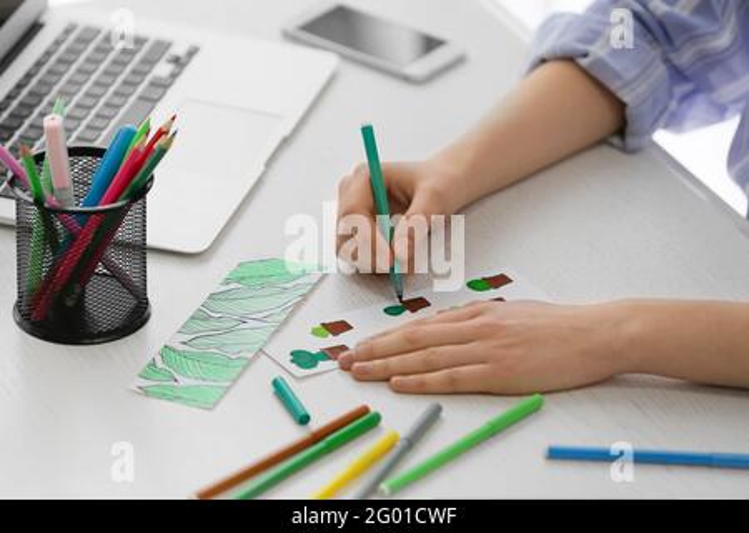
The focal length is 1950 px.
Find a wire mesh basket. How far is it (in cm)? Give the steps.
Location: (80, 262)
Opposite edges: (75, 147), (85, 343)
Span in the image = √((85 - 75)² + (343 - 147)²) = 196 px
True span ≈ 12.5 cm
Distance from the camera = focal length · true span / span in the image = 1950 · 12.5 / 196 = 124.4 cm
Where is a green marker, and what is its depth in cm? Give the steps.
Location: (381, 202)
Opposite edges: (365, 124), (400, 298)
Span in the image = √((400 - 365)² + (298 - 124)²) = 177 px
True span ≈ 12.0 cm
Distance from the camera = focal length · true span / span in the image = 1950 · 12.0 / 177 = 132.2 cm
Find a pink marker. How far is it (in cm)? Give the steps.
Location: (59, 160)
Opposite edges: (52, 115), (65, 205)
Span in the image = √((65 - 52)² + (205 - 115)²) = 91 px
True span ≈ 5.6 cm
Distance from the camera = focal length · true span / span in the image = 1950 · 5.6 / 91 = 120.0 cm
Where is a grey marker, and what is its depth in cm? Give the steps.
Location: (400, 450)
Opposite edges: (358, 498), (440, 405)
Span in the image = √((440 - 358)² + (498 - 405)²) = 124 px
True span ≈ 7.5 cm
Distance from the camera = focal length · true span / span in the image = 1950 · 7.5 / 124 = 117.9 cm
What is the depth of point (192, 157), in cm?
142.5
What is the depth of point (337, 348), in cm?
124.9
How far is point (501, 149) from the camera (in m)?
1.440
